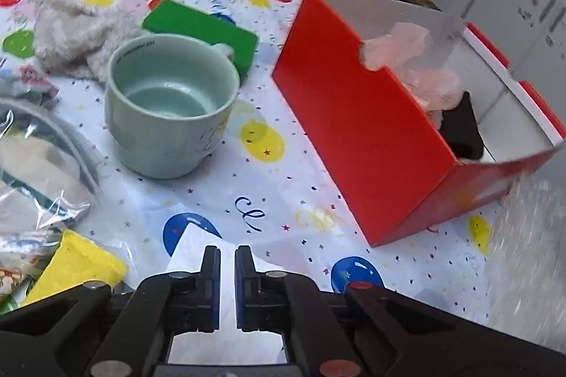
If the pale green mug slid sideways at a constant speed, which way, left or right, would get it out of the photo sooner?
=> left
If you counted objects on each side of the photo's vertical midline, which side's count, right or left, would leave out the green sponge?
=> right
